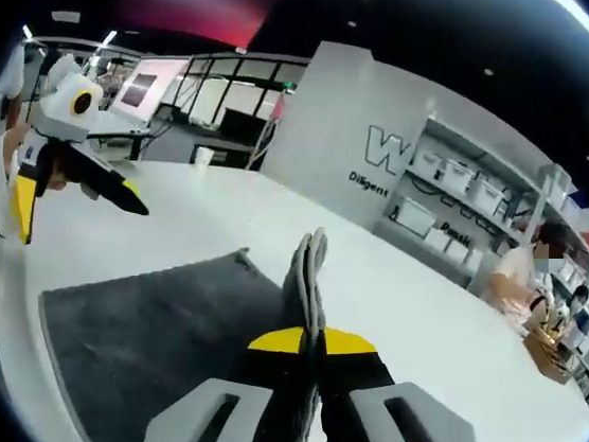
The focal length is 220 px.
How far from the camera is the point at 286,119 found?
121.28 inches

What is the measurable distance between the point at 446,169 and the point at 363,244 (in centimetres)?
175.7

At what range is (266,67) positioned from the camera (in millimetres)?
3668

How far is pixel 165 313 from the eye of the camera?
216mm

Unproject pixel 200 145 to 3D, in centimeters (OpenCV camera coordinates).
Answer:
(-101.1, -80.8, 217.2)

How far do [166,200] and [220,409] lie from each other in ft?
1.754

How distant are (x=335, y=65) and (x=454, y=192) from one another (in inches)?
96.15

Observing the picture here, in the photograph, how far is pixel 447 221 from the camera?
2.497 meters

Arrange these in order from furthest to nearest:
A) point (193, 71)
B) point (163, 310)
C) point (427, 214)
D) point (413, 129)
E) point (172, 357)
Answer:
point (193, 71) > point (413, 129) > point (427, 214) > point (163, 310) > point (172, 357)

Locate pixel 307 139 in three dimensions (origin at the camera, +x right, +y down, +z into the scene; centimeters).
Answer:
(18.1, -115.9, 304.0)

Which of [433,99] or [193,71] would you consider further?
[193,71]

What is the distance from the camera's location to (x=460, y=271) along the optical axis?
2.249 metres

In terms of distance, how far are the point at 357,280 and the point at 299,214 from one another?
378 mm

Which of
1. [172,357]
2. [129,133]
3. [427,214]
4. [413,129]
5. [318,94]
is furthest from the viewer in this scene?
[318,94]

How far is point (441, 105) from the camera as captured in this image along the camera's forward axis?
7.554 ft

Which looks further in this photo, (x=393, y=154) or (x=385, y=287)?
(x=393, y=154)

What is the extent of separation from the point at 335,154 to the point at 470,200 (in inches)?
73.09

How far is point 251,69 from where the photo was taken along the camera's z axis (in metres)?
3.803

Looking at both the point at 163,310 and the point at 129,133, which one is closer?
the point at 163,310

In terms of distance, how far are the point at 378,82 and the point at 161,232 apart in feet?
10.818

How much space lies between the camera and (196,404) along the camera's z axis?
0.150 feet

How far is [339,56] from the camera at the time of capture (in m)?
2.669

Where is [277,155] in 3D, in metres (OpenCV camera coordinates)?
(-0.261, -0.967, 3.206)
